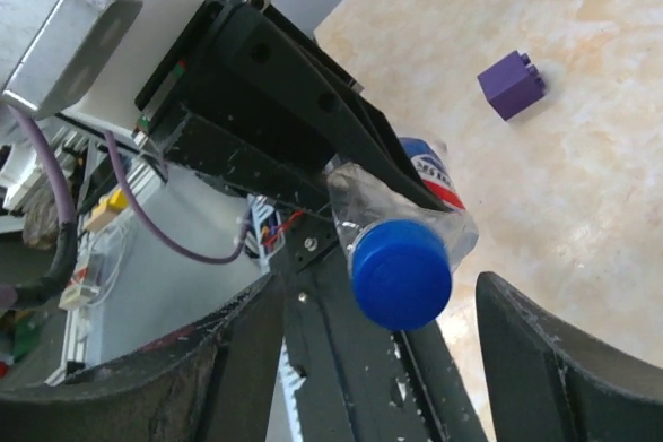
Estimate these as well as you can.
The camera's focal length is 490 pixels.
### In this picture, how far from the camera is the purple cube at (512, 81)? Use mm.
approximately 382 mm

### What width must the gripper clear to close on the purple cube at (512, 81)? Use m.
approximately 0.044 m

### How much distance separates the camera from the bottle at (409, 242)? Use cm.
approximately 13.8 cm

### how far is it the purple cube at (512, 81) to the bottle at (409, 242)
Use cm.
approximately 28.2 cm

